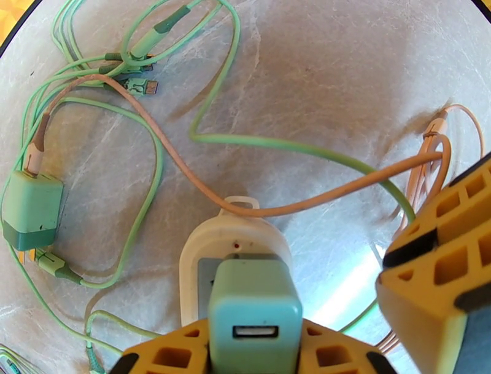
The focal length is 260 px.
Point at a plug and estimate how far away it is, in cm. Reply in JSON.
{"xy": [33, 199], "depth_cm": 11.2}
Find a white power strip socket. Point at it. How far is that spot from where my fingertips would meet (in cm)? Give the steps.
Where the fingertips would meet: pixel (255, 323), depth: about 9.0 cm
White power strip socket: pixel (227, 234), depth: about 10.6 cm
Forward = object depth - fingertip depth = 10.6 - 9.0 = 1.6 cm
Right of the fingertips: about -1.1 cm
Down from the fingertips: about -3.3 cm
Distance = sqrt(forward^2 + right^2 + down^2) = sqrt(1.6^2 + (-1.1)^2 + (-3.3)^2) = 3.8 cm
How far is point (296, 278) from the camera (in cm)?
14.5
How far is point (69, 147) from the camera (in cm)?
14.1
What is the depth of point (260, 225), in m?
0.11
